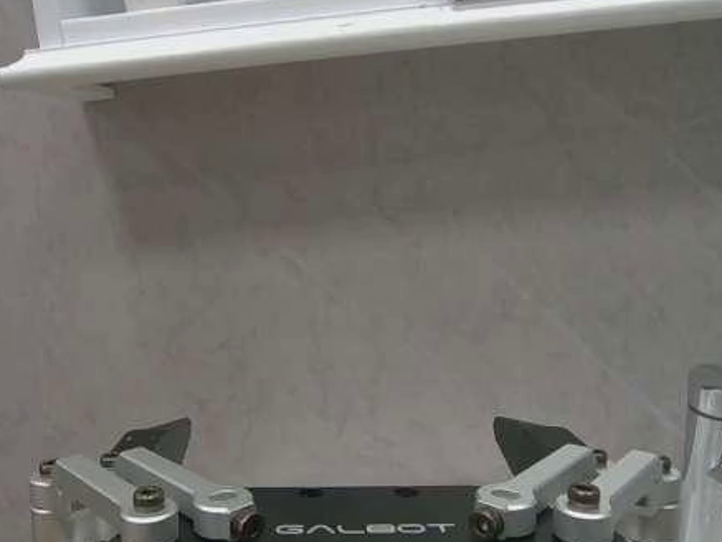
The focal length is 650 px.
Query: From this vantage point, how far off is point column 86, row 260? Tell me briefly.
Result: Estimated at 53.3 centimeters.
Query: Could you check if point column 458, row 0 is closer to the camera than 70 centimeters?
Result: yes
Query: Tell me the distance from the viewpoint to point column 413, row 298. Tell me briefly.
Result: Roughly 54.1 centimeters.
